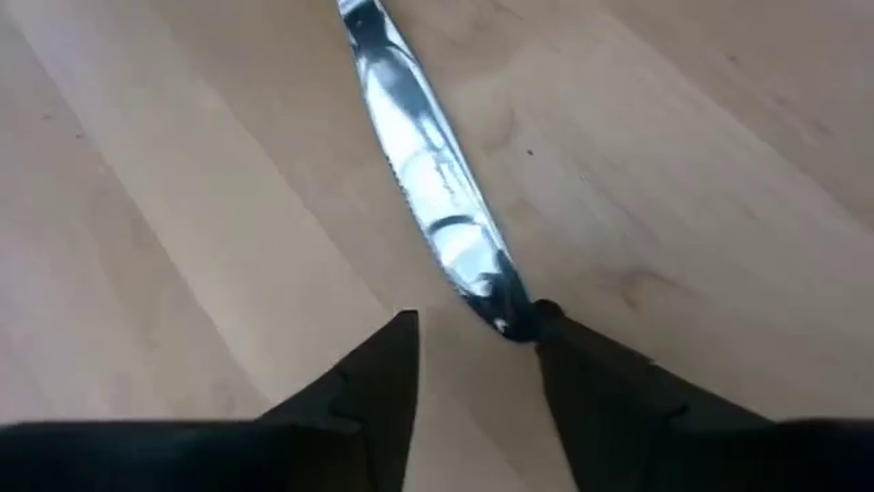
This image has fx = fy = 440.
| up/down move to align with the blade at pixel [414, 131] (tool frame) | 4.6 cm up |
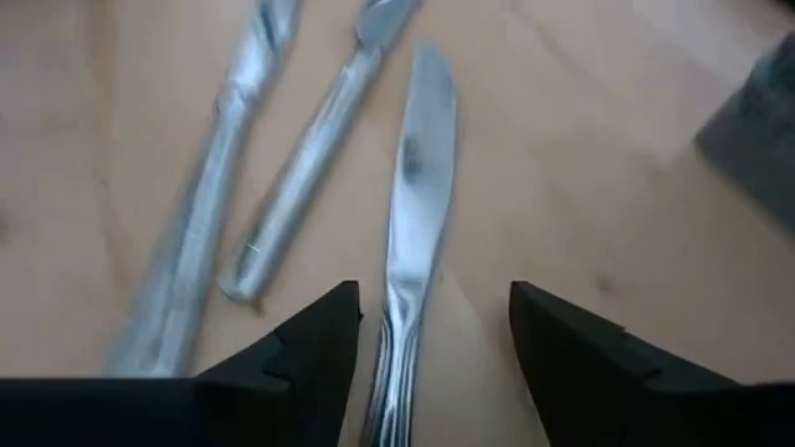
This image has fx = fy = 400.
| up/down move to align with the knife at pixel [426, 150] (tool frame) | 3.0 cm up |
